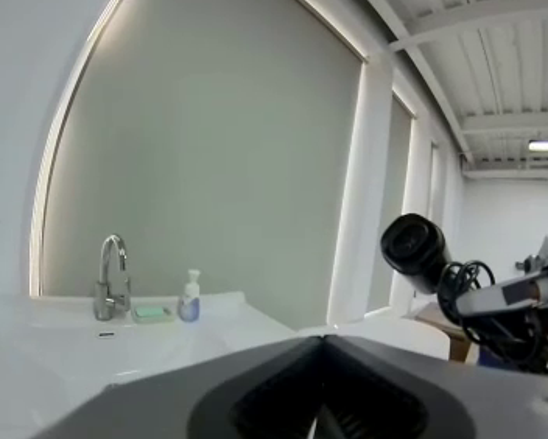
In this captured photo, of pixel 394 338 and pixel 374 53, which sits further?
pixel 374 53

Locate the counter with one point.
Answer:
(2, 360)

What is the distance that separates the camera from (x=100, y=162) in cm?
73.7

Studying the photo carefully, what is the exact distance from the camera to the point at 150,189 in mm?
854

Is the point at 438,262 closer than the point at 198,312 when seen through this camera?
Yes

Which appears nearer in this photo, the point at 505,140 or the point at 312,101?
the point at 312,101

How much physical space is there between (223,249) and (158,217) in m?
0.32

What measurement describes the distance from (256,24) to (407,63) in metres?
1.52

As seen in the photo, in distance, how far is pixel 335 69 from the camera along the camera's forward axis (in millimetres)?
1431

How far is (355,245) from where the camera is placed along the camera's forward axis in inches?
57.17

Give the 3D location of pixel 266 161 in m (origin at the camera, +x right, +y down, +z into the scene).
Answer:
(-0.039, -0.293, 1.168)

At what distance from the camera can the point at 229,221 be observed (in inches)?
41.96

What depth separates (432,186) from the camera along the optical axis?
2.56 metres

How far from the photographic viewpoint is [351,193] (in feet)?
5.05

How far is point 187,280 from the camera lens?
0.95m

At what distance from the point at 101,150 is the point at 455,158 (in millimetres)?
4044

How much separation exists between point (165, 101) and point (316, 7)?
3.906 ft

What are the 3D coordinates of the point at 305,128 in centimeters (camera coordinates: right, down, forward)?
(17.6, -53.3, 131.0)

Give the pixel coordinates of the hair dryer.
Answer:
(416,251)
